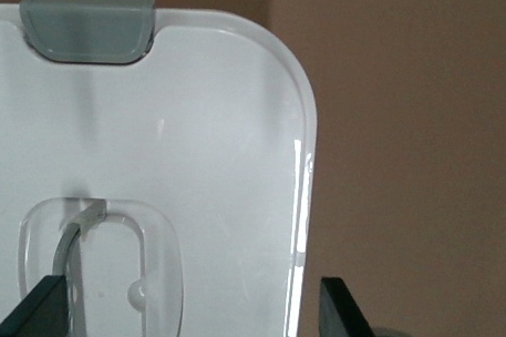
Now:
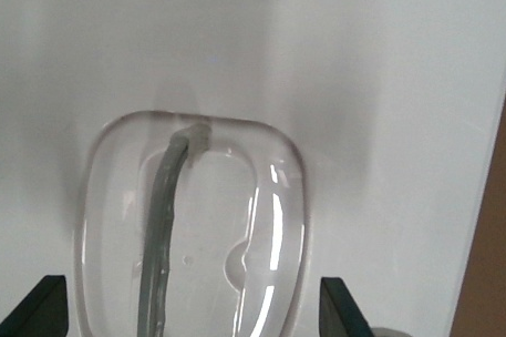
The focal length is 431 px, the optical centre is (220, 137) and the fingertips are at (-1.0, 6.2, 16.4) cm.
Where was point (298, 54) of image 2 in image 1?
[156, 155]
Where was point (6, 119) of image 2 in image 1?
out of view
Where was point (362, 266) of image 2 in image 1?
[222, 292]
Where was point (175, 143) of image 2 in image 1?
[81, 217]
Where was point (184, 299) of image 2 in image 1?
[101, 321]
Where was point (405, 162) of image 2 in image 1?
[243, 222]
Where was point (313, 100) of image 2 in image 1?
[173, 184]
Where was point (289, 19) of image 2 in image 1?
[146, 131]
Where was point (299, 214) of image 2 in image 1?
[176, 259]
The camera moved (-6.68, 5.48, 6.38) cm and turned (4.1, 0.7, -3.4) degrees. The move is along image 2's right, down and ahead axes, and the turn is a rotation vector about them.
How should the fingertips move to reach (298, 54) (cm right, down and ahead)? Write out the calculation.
Match in image 1: (156, 155)
Lens distortion: small
Without the rotation = (156, 155) rotated by (-4.1, -0.7, 3.4) degrees = (148, 182)
Disparity in x = 148 - 298 = -150 px
Pixels from centre = 148 - 220 = -72 px
Depth = (focal length * move right - pixels from centre * move ahead) / disparity = (431 * (-6.68) - (-72) * 6.38) / (-150) = (-2879.08 - (-459.36)) / (-150) = -2419.72 / (-150) = 16.1 cm
Right of the camera = (x - centre x) * depth / focal length = (298 - 220) * 16.1 / 431 = 2.9 cm
Down from the camera = (y - centre y) * depth / focal length = (54 - 137) * 16.1 / 431 = -3.1 cm
Offset = (right, down, depth) - fingertips = (2.9, -3.1, 16.1) - (-1.0, 6.2, 16.4) = (3.9, -9.3, -0.3) cm
Between the fingers? no
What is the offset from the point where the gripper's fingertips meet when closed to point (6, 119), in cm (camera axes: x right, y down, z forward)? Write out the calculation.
Match in image 1: out of view, so can't triangulate
Estimated depth: about 17.4 cm
Right of the camera = (x - centre x) * depth / focal length = (6 - 220) * 17.4 / 431 = -8.6 cm
Down from the camera = (y - centre y) * depth / focal length = (119 - 137) * 17.4 / 431 = -0.7 cm
Offset = (right, down, depth) - fingertips = (-8.6, -0.7, 17.4) - (-1.0, 6.2, 16.4) = (-7.6, -6.9, 1.0) cm
Between the fingers? no
